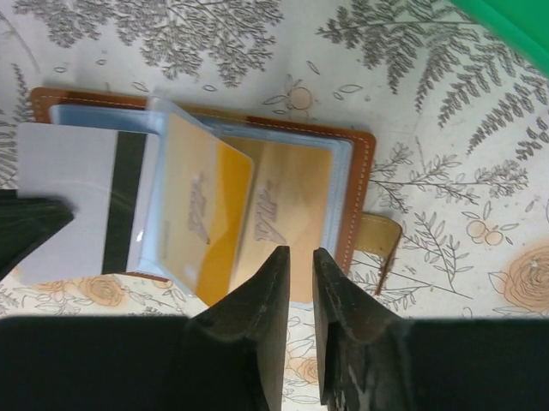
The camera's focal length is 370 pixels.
Input: Using depth, how far is pixel x=414, y=301 from the grey card at pixel x=73, y=171? Don't use digits.
Output: seven inches
Input: Using depth, how far is pixel x=32, y=143 from pixel x=452, y=168? Don't use digits.
Output: seven inches
Input: Using depth, how far is pixel x=111, y=134 from pixel x=72, y=240? Don't use digits.
Output: two inches
Input: Using depth, how far is pixel x=71, y=122 from pixel x=6, y=209? Don't use digits.
Output: two inches
Input: Guess how far the grey card at pixel x=73, y=171 is from the lens. Don't use digits.
Output: seven inches
Input: How far into the scene is pixel x=111, y=134, counting from the camera? Don't use digits.
Output: seven inches
